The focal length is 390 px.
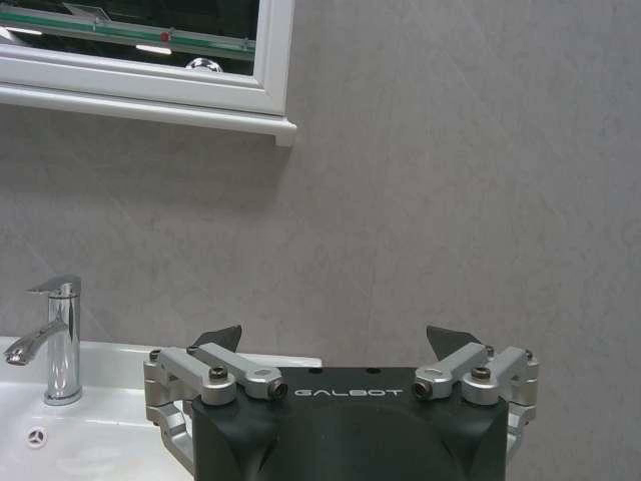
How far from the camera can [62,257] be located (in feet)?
2.073

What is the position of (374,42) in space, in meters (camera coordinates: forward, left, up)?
(0.639, -0.094, 0.329)

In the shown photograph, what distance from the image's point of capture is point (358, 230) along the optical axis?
0.666m

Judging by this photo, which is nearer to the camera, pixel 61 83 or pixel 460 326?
pixel 61 83

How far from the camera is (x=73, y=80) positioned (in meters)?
0.505

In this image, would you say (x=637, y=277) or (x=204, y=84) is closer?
(x=204, y=84)

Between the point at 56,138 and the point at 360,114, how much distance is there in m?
0.491

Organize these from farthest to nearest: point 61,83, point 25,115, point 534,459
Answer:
point 534,459, point 25,115, point 61,83

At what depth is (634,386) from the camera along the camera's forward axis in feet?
2.405

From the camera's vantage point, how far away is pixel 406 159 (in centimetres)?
66.2

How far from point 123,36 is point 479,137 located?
1.910 ft

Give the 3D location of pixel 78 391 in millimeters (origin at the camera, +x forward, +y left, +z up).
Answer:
(594, 367, -230)

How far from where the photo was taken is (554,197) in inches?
27.16

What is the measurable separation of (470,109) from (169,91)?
0.481 metres

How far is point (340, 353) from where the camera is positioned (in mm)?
683

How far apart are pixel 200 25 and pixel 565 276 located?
74.0cm

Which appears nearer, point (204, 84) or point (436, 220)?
point (204, 84)

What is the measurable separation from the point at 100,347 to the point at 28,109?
39.5cm

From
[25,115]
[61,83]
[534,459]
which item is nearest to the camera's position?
[61,83]

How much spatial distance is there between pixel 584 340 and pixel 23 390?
96.0cm

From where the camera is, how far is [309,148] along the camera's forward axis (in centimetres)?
64.7

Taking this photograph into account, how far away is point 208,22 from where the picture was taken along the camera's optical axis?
562mm

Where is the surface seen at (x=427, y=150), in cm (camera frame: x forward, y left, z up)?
(66.3, -18.8, 15.6)
